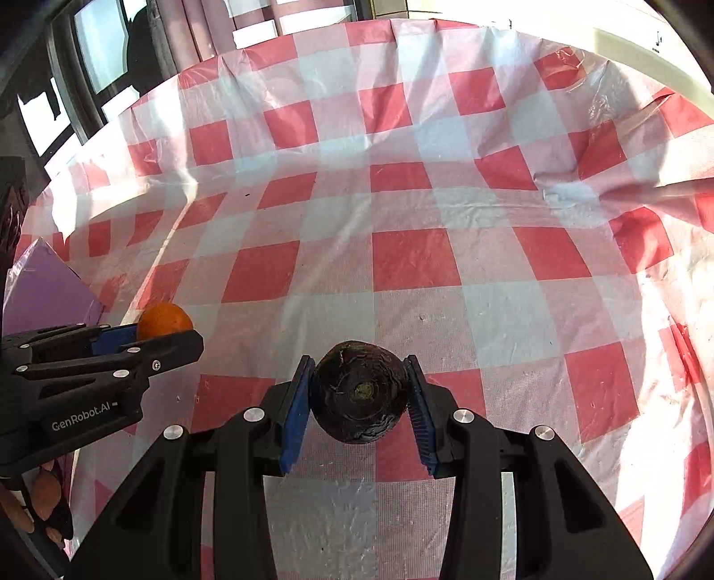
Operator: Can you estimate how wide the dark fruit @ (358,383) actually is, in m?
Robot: 0.038
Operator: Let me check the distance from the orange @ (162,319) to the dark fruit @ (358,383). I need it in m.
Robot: 0.115
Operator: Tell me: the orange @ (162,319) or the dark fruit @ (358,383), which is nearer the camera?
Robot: dark fruit
